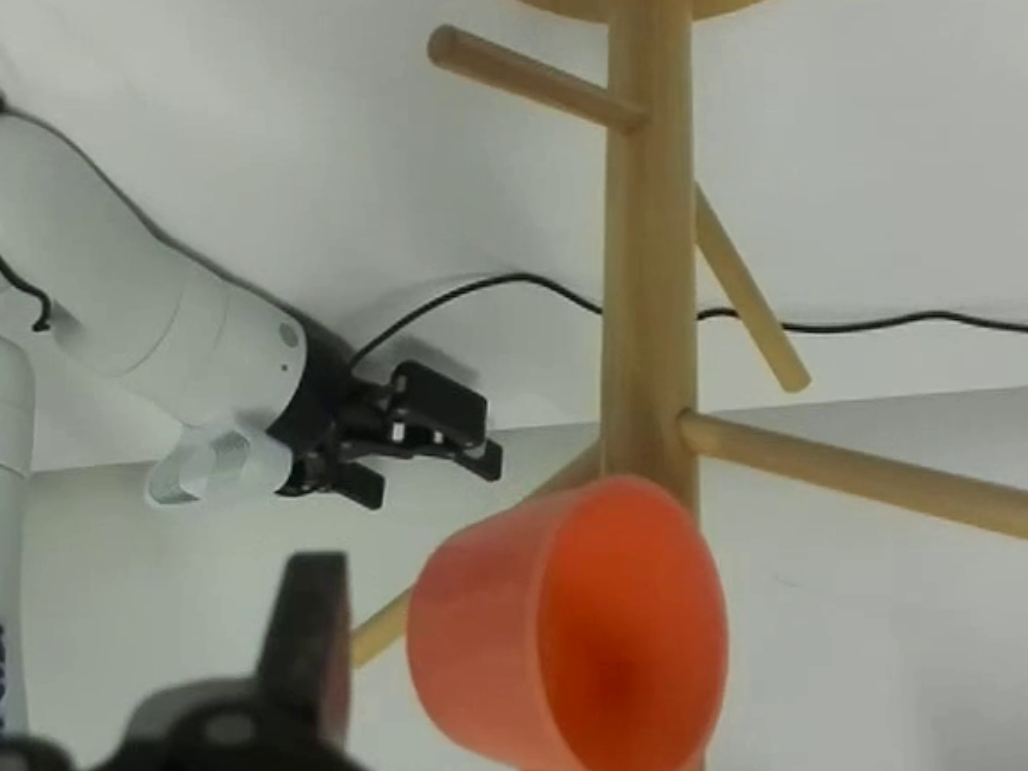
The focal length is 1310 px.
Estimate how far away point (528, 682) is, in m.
0.23
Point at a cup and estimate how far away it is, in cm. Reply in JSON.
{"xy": [544, 640], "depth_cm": 23.6}
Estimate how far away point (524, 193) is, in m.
0.60
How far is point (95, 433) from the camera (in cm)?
86.8
